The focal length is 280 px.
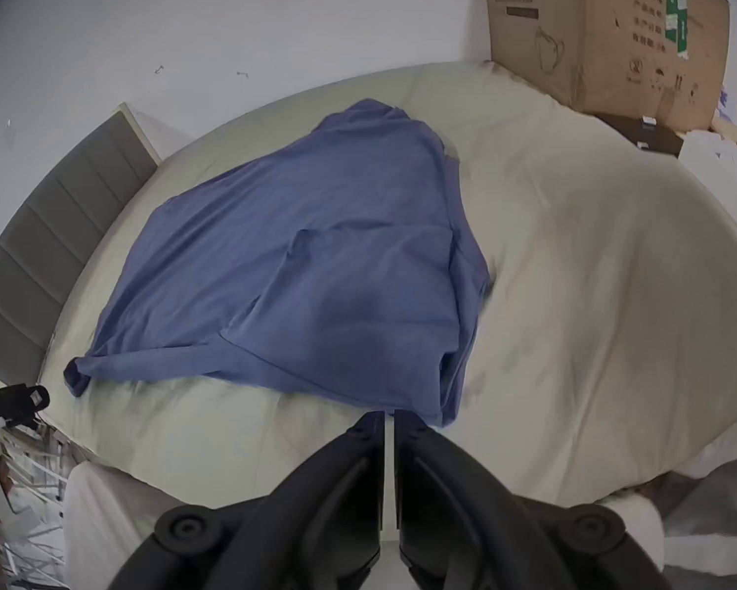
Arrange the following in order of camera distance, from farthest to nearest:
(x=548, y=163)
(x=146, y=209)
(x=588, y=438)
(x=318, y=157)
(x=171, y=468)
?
(x=146, y=209), (x=318, y=157), (x=548, y=163), (x=171, y=468), (x=588, y=438)

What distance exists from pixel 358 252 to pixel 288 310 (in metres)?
0.086

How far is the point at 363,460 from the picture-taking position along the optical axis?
7.6 centimetres

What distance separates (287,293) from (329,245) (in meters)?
0.066

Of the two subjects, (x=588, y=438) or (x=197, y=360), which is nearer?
(x=588, y=438)

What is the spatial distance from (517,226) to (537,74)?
0.622 meters

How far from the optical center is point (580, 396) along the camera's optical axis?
6.04 inches

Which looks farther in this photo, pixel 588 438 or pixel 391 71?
pixel 391 71

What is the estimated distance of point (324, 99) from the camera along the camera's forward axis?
0.687 metres

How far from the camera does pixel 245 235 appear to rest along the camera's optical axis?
34.5 centimetres

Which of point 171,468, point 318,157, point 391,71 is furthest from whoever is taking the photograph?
point 391,71

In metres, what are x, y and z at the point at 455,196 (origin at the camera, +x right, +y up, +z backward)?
(0.095, 0.110, -0.291)

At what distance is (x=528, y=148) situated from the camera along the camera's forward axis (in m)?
0.331

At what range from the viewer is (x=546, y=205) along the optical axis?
260 millimetres

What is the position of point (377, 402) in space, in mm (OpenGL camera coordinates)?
(6, -75, -188)

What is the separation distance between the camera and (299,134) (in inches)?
21.18

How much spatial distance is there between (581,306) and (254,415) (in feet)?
0.955

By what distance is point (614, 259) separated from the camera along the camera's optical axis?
20.2 cm

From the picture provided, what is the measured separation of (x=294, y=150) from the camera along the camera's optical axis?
43.5 centimetres

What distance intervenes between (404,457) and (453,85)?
2.537 ft

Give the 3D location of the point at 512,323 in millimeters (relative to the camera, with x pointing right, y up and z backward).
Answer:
(112, -22, -200)

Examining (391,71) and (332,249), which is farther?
(391,71)

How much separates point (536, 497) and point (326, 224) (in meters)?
0.317
